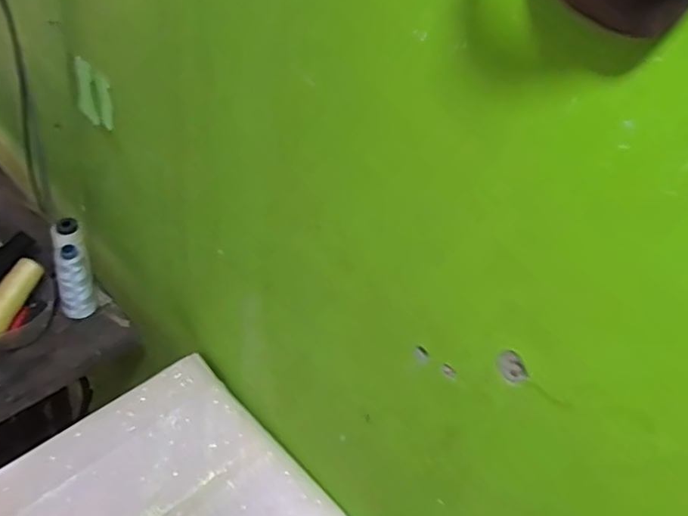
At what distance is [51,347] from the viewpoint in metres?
0.754

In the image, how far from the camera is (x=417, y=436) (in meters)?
0.509

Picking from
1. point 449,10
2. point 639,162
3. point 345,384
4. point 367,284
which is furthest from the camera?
point 345,384

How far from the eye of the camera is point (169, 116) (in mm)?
610

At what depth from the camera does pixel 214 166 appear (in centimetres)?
60.2

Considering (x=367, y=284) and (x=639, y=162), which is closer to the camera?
(x=639, y=162)

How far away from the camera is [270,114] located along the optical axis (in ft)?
1.657

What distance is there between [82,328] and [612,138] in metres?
0.735

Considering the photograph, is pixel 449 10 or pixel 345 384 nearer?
pixel 449 10

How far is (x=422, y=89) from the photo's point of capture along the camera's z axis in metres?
0.356

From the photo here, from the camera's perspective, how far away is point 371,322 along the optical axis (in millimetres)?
482

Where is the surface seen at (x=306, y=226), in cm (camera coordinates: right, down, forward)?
(-3.3, -2.7, 49.5)

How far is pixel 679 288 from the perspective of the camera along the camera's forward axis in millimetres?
297

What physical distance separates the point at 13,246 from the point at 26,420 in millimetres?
517

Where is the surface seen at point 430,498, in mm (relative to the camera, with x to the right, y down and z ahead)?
(73, 207, 532)

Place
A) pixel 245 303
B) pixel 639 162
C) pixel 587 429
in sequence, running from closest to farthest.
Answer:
pixel 639 162
pixel 587 429
pixel 245 303

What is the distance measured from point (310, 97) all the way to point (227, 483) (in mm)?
443

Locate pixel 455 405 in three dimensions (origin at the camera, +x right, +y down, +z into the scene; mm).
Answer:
(82, 109, 458)

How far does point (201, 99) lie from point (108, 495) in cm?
43.2

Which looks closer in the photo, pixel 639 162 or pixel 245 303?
pixel 639 162

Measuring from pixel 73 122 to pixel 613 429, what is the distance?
0.759m

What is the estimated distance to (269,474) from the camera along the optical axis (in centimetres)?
68.6

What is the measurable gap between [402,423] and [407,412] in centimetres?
2.0
